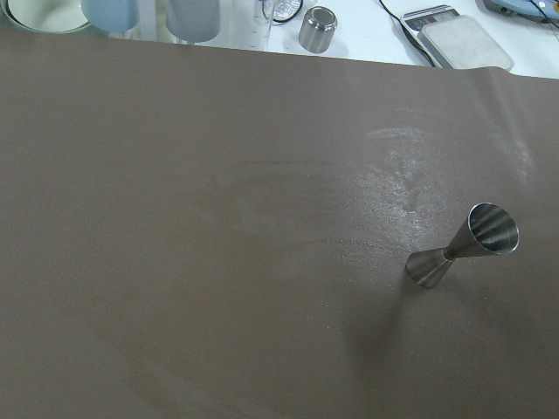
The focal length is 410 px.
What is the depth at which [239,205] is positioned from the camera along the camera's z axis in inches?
17.01

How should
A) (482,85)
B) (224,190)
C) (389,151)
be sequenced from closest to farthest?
(224,190), (389,151), (482,85)

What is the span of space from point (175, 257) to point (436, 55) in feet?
1.997

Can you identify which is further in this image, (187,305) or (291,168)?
(291,168)

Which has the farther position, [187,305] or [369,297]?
[369,297]

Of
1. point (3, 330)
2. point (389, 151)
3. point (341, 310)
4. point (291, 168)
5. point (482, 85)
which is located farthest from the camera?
point (482, 85)

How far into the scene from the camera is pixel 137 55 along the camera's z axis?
490 millimetres

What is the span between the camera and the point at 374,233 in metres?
0.453

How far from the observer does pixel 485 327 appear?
0.430 m

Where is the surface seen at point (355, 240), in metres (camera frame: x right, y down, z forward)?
(0.082, 0.031, 0.443)

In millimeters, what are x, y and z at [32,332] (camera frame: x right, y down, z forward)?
(-207, 101, 338)

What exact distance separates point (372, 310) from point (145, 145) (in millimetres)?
296

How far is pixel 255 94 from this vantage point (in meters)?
0.504

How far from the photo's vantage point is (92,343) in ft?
1.130

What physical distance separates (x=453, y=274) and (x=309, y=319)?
17.7cm

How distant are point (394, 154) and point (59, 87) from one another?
0.396 m

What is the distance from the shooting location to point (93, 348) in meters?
0.343

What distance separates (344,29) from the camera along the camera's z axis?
0.757 m

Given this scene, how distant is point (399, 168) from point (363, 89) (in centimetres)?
12.6

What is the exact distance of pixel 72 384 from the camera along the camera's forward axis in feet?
1.076

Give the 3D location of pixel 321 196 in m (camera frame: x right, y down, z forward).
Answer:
(0.047, -0.017, 0.459)

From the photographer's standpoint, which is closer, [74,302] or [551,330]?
[74,302]

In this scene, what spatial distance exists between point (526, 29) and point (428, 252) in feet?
2.457
